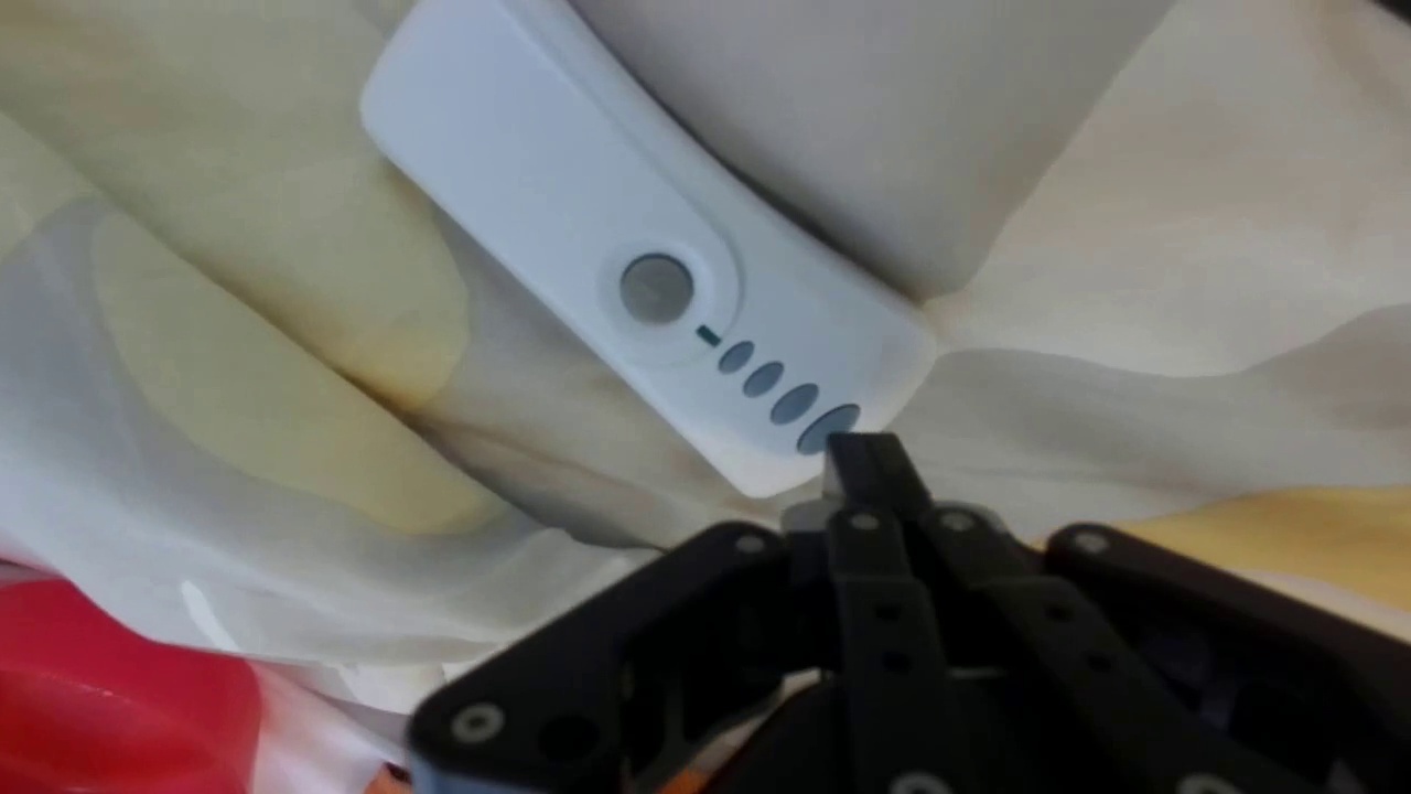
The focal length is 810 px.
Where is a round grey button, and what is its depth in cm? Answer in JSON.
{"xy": [658, 289], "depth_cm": 16.6}
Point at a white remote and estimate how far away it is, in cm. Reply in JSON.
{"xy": [563, 188], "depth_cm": 15.8}
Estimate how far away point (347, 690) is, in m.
0.248
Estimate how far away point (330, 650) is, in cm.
20.1
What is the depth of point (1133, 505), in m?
0.197
